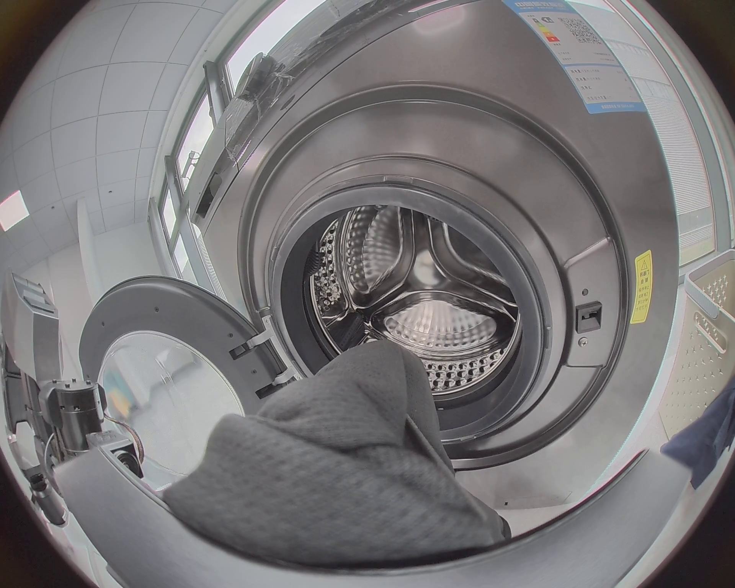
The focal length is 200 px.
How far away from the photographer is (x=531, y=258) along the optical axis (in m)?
0.111

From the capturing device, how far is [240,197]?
21.1cm

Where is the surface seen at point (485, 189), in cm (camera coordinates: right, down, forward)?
(7.9, -7.0, 11.2)

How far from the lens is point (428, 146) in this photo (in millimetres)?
116

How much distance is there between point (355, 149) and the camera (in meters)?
0.140

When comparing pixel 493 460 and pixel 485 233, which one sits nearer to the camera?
pixel 485 233

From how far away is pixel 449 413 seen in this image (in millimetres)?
240

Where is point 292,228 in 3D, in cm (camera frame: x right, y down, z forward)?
(-7.8, -6.8, 19.3)

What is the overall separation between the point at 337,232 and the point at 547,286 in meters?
0.483

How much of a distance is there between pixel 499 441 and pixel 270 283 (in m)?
0.351

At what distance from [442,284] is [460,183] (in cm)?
33.5

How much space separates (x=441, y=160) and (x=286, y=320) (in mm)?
260

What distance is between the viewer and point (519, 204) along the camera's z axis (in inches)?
4.14

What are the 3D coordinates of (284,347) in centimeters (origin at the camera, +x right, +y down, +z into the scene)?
(-13.4, 8.6, 29.8)

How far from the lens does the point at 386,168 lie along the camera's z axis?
13.6 centimetres

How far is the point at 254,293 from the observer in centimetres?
28.6

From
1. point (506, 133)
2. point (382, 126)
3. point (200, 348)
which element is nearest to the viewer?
point (506, 133)

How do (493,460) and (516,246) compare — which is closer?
(516,246)

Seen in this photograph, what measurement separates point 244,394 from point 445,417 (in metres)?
0.301

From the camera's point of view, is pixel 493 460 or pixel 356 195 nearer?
pixel 356 195

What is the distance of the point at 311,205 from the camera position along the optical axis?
17.4 centimetres

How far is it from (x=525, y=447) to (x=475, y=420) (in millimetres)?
82

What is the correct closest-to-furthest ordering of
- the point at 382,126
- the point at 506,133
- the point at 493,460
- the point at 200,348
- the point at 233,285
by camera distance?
the point at 506,133 < the point at 382,126 < the point at 493,460 < the point at 200,348 < the point at 233,285
